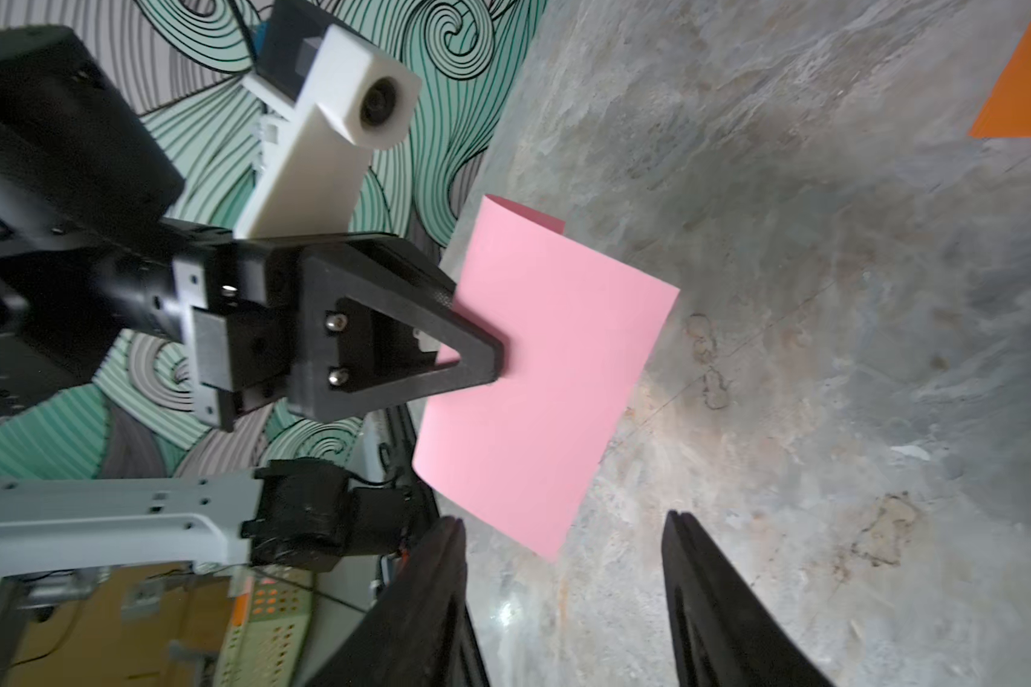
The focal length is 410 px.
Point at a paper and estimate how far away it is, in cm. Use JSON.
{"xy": [544, 369], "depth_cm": 15.5}
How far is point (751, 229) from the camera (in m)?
0.23
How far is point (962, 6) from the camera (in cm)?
17.7
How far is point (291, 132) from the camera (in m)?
0.15
